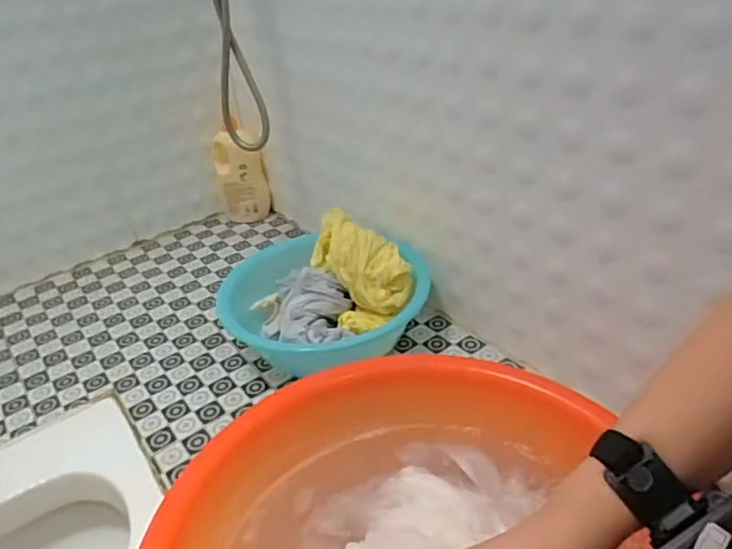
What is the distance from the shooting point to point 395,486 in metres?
0.615

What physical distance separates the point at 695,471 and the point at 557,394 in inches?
10.08

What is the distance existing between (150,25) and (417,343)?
0.703 m

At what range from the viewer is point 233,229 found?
1252mm

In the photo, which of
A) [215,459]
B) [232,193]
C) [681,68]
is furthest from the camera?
[232,193]

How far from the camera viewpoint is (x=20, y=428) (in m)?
0.834

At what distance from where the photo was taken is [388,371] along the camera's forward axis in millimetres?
685

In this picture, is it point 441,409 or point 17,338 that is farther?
point 17,338

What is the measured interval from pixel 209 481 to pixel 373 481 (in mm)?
173

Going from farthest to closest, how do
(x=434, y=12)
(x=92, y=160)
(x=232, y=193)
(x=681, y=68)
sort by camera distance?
1. (x=232, y=193)
2. (x=92, y=160)
3. (x=434, y=12)
4. (x=681, y=68)

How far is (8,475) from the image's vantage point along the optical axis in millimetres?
762

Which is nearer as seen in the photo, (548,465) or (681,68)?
(681,68)

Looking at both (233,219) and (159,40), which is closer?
(159,40)

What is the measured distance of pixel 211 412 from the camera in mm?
835

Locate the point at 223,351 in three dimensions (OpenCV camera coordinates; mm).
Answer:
(-231, 126, 944)

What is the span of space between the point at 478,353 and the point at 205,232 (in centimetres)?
66.5

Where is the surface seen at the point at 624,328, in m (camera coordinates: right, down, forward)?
(0.293, 0.061, 0.663)

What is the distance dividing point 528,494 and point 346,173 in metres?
0.610

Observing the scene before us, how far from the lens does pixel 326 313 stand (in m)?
0.888

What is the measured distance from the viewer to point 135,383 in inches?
35.33

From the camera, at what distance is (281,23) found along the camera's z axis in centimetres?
89.0

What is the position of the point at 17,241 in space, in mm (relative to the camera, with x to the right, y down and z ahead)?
(-643, -61, 1065)

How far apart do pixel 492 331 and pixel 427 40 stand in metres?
0.415
